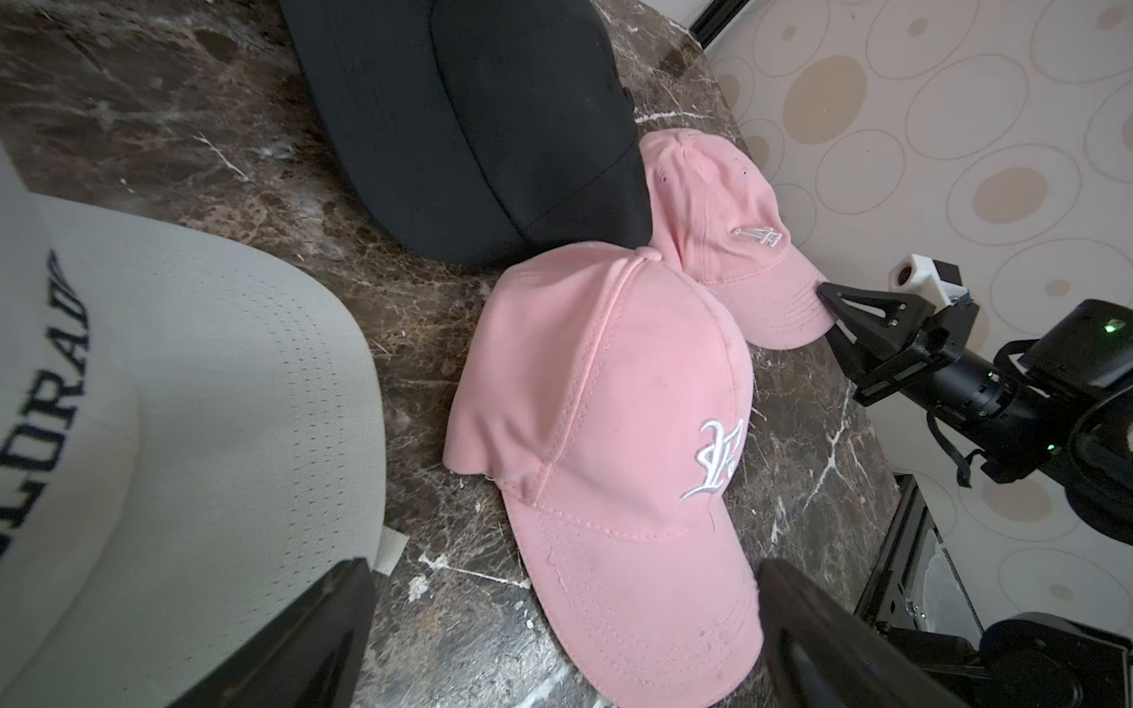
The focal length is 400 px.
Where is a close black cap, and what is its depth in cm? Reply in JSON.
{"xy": [474, 101], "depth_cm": 22.4}
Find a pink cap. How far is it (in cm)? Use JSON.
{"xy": [603, 402], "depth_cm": 17.2}
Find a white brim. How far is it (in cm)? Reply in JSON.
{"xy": [257, 485], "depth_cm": 14.1}
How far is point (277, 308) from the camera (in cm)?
16.7
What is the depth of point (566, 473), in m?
0.182
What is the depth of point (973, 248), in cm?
49.6
